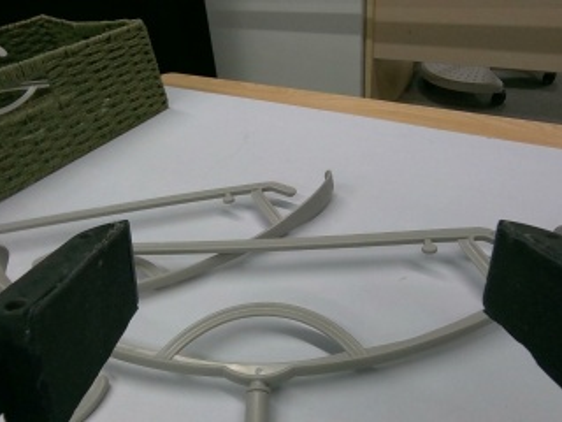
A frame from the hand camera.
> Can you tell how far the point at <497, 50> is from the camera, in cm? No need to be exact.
Approximately 125 cm.
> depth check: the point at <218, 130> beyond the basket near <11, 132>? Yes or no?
Yes.
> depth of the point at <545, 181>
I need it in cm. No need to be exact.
Approximately 33 cm.
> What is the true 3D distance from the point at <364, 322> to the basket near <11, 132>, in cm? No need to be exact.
Approximately 40 cm.
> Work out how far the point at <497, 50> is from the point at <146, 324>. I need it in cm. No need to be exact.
Approximately 141 cm.
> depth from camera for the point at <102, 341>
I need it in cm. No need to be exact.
Approximately 7 cm.
